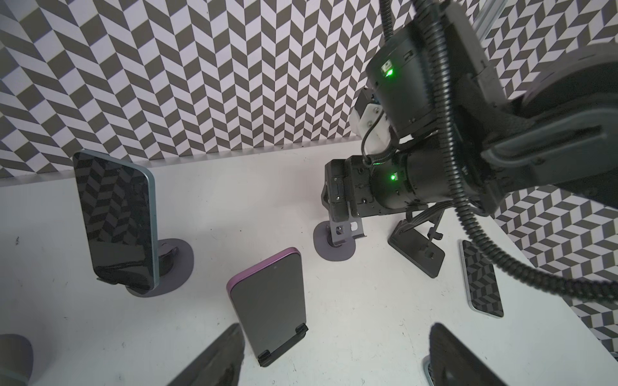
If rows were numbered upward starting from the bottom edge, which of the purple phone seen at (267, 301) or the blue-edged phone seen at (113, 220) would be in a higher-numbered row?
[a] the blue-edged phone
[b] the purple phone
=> a
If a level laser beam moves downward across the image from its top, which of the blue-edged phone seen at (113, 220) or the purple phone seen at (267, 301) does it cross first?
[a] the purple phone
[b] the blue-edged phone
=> b
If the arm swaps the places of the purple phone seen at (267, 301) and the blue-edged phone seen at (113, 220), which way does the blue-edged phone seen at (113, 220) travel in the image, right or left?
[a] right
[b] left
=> a
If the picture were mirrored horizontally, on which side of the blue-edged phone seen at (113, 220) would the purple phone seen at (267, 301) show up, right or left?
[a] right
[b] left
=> b
